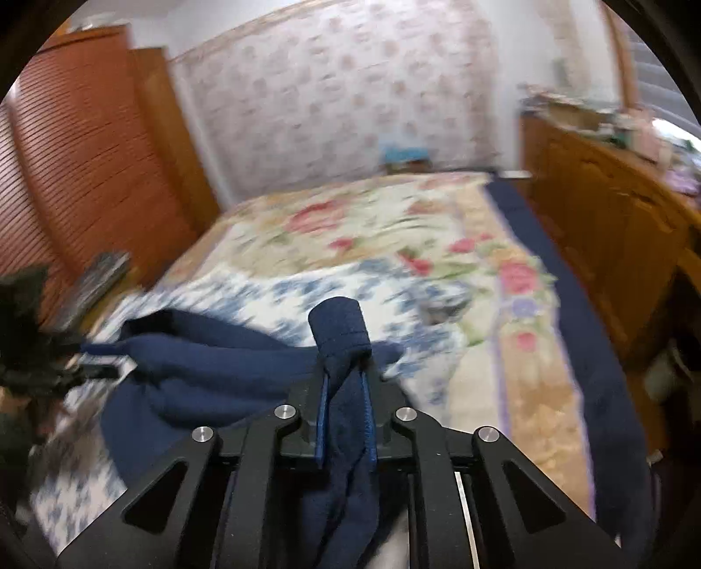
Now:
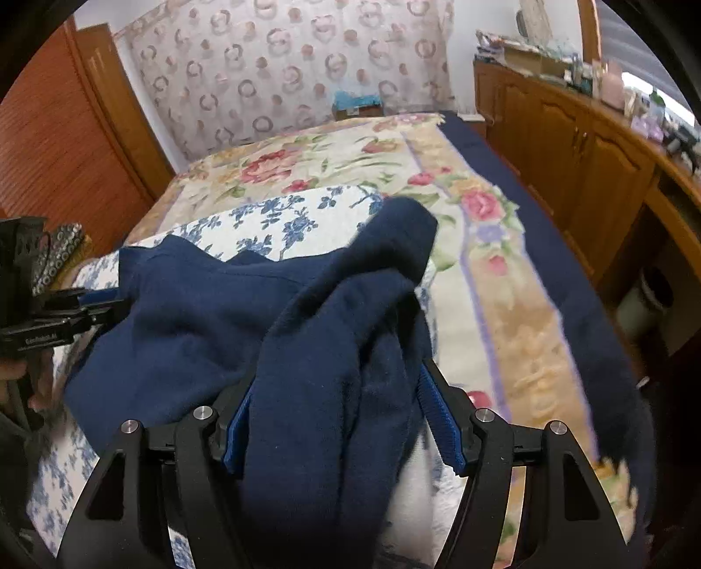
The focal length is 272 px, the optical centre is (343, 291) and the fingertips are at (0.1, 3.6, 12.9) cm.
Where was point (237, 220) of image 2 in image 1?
[280, 295]
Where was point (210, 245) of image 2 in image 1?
[253, 316]
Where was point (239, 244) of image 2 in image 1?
[279, 322]
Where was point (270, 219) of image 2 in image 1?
[306, 305]
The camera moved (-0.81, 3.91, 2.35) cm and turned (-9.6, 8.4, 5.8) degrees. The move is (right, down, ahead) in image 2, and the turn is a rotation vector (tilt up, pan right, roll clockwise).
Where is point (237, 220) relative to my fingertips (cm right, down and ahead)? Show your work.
Match in image 1: (280, 295)
Lens distortion: too large to triangulate
Estimated depth ≈ 25.0 cm
Right of the camera ≈ -10.5 cm
Down from the camera ≈ -7.1 cm
From the fingertips = (right, down, depth) − fingertips = (-10.5, -7.1, 25.0) − (0.1, 3.6, 12.9) = (-10.6, -10.7, 12.1) cm
If I closed now, would that point be between the fingertips? no
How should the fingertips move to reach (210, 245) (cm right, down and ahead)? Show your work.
Match in image 1: (253, 316)
Lens distortion: too large to triangulate
Estimated depth ≈ 23.6 cm
Right of the camera ≈ -12.8 cm
Down from the camera ≈ -4.3 cm
From the fingertips = (right, down, depth) − fingertips = (-12.8, -4.3, 23.6) − (0.1, 3.6, 12.9) = (-12.9, -7.9, 10.7) cm
If I closed now, would that point be between the fingertips? no
